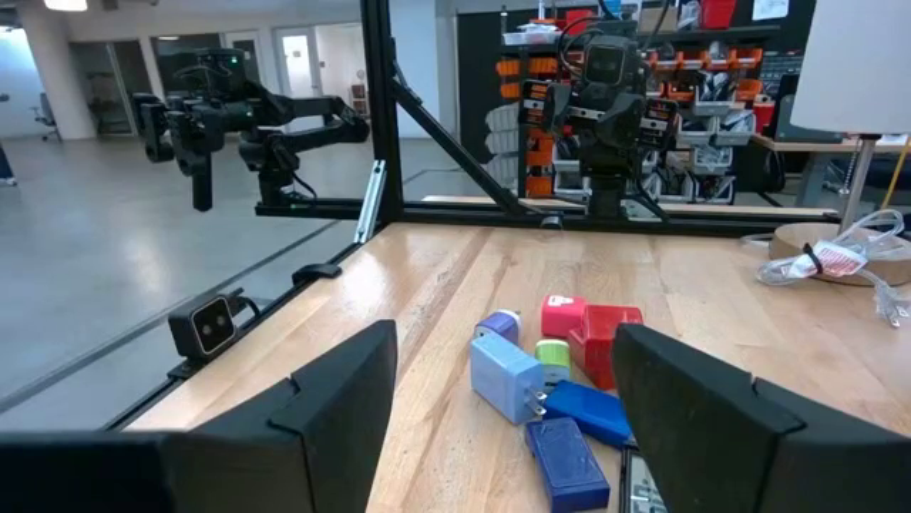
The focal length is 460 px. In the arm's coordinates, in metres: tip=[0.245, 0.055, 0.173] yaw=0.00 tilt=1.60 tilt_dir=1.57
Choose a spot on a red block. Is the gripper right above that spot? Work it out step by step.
Red block: at (561, 308)
Where the gripper would land: below the picture
Error right in the picture ≈ 0.082 m
Error up in the picture ≈ 0.298 m
Picture right, in the arm's axes = (cos(yaw), sin(yaw)) = (cos(0.00), sin(0.00)) = (1.000, 0.000)
Picture up, in the arm's axes = (-sin(yaw), cos(yaw)) = (0.000, 1.000)
Move = error right × picture right + error up × picture up = 0.082 × (1.000, 0.000) + 0.298 × (0.000, 1.000) = (0.082, 0.298) m
Goal = tip + move = (0.245, 0.055) + (0.082, 0.298) = (0.327, 0.353) m
Length of the move = √(0.082² + 0.298²) = 0.309 m
Lined up (within 0.02 m)? 0.309 ≥ 0.02, so no
